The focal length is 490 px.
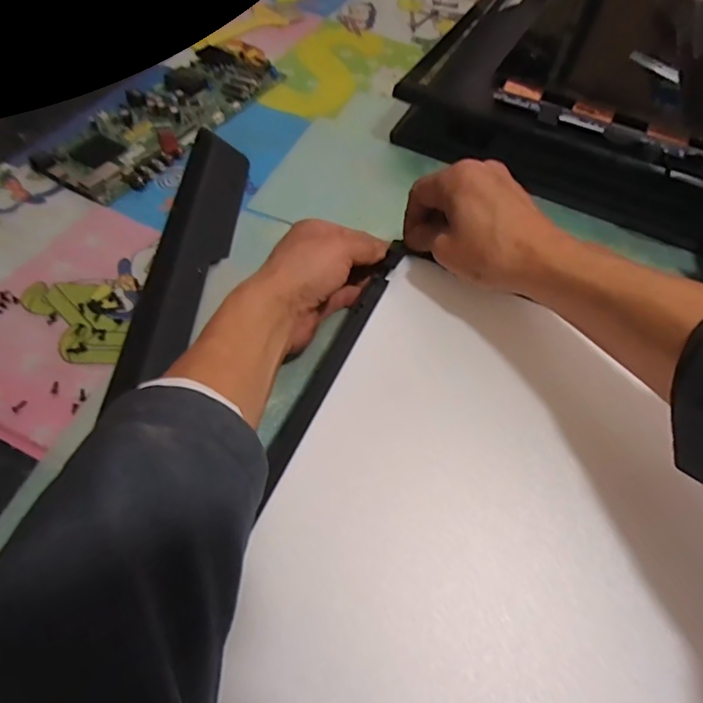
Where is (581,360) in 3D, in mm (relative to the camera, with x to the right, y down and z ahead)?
(158, 6, 337)

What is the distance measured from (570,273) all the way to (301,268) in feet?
0.553

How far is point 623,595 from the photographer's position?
276 millimetres

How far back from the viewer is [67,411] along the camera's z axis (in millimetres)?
345

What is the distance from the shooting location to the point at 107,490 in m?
0.193

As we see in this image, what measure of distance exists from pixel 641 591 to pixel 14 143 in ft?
2.182

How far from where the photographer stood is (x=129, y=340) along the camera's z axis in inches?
14.75

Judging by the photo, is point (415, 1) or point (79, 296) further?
point (415, 1)

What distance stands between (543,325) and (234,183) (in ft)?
1.054

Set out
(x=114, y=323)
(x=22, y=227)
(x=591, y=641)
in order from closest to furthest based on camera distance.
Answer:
(x=591, y=641) < (x=114, y=323) < (x=22, y=227)

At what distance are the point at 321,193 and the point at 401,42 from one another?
319 millimetres

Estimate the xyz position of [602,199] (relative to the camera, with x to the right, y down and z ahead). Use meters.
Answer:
(0.252, -0.152, 0.492)

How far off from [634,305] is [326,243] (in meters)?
0.197

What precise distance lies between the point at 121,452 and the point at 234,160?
0.377 m

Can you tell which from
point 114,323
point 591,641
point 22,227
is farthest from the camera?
point 22,227

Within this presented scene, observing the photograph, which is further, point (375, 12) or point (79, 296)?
point (375, 12)

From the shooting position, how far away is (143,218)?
453 mm

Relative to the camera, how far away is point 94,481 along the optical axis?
0.196 metres

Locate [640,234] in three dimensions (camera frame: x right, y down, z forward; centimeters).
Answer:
(28.7, -11.7, 48.8)

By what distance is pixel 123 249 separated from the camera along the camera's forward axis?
1.418ft

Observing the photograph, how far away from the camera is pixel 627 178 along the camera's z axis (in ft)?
1.495

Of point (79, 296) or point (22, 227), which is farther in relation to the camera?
point (22, 227)

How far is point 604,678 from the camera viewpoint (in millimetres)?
263
